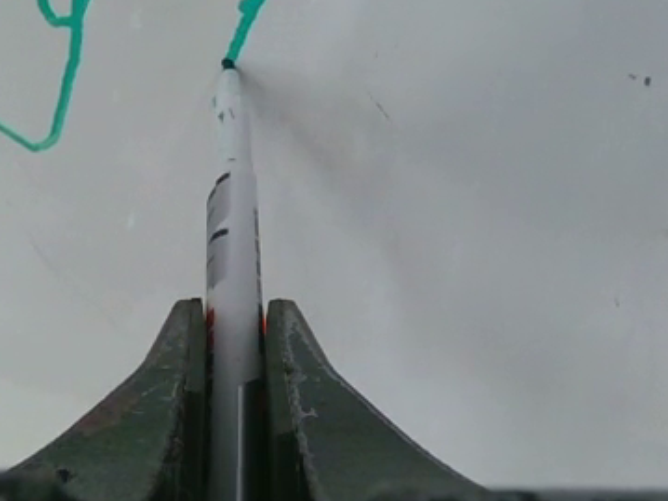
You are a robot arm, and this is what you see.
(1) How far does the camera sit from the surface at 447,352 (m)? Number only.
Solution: 0.231
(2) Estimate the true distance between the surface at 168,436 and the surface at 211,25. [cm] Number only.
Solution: 11.7
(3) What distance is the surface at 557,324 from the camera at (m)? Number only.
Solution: 0.218
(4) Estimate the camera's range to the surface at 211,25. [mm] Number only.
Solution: 175
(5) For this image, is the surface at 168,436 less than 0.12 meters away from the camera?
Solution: Yes.
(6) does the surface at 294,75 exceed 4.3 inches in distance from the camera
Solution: Yes.
